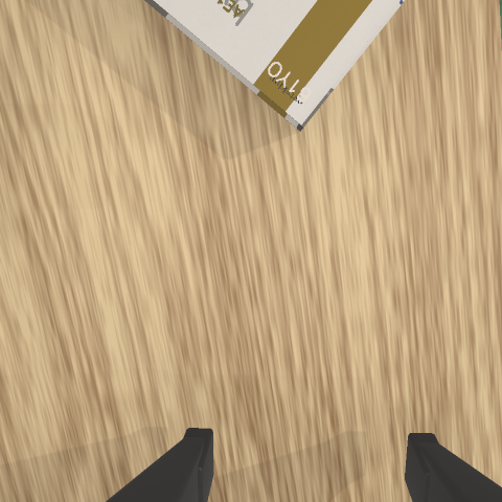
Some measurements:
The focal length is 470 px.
[request] Verify: TCP axis passes within 50 mm of the surface at (x=90, y=354).
[reply] no
[request] The surface at (x=132, y=180) on the left side of the tool?
[reply] yes
[request] what's the side-to-side gap from the fingers to the surface at (x=435, y=131)
[mm] Use a full sentence.
[reply] Compared with the fingertips, the surface at (x=435, y=131) sits off to the side by 45 mm right.
